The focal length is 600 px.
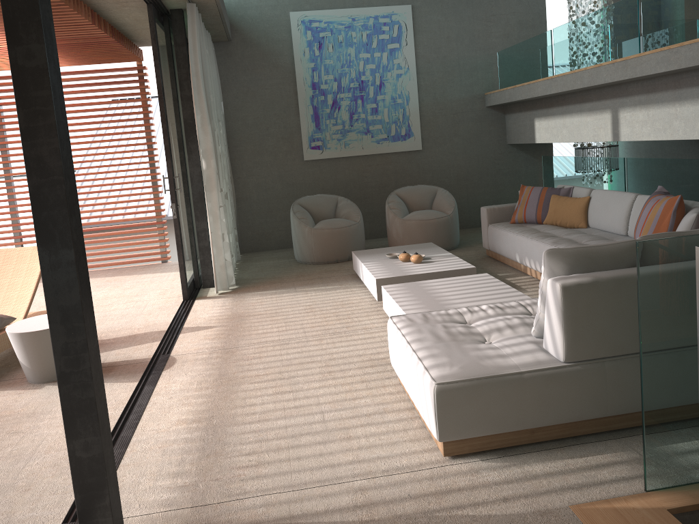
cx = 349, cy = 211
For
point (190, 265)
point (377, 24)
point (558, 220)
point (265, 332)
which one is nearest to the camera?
point (265, 332)

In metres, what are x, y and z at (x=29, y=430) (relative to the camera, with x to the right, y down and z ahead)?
(-1.80, 1.24, 3.40)

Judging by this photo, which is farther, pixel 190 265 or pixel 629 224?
pixel 190 265

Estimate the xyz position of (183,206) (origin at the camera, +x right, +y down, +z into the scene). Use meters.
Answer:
(-1.80, -0.05, 6.54)

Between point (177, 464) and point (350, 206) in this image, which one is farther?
point (350, 206)

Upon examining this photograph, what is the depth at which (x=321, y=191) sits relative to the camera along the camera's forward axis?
8.66m

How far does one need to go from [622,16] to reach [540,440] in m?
4.50

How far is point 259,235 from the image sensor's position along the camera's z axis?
8594 millimetres

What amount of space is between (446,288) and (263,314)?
5.46 ft

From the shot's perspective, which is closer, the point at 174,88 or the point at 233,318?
the point at 233,318

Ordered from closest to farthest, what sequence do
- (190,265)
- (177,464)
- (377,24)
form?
(177,464) < (190,265) < (377,24)

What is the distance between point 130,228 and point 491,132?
687 cm

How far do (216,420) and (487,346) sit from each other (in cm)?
151

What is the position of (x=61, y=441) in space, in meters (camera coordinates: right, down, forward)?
(-1.54, 1.23, 3.24)

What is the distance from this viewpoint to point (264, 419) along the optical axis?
3.24m

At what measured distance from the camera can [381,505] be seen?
2385 mm

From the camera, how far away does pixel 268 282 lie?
21.5 feet

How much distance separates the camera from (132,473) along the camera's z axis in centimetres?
280

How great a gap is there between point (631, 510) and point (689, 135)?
3.85 metres

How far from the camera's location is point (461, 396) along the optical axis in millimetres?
2603

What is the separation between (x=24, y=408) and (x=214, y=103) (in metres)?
4.23

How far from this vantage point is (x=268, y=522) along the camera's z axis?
2.34m

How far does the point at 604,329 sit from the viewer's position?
2.67 metres
